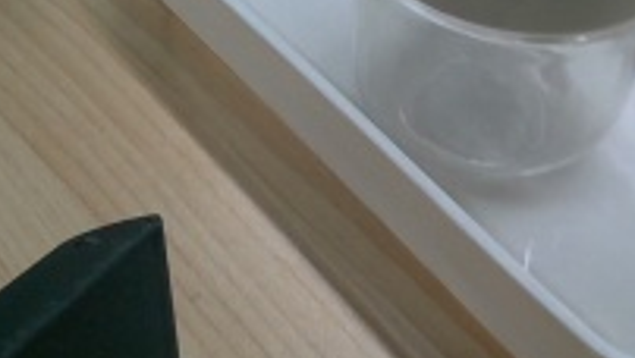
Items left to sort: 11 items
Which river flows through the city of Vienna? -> The Danube flows through Vienna.
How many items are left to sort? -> There are 11 items left to sort.
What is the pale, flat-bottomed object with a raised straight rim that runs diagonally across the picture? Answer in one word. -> Tray
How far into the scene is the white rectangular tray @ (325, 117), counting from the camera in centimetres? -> 17.2 cm
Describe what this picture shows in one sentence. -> A clear, round container sits on a white tray on a light wooden surface, with a dark gripper tip at the lower left.
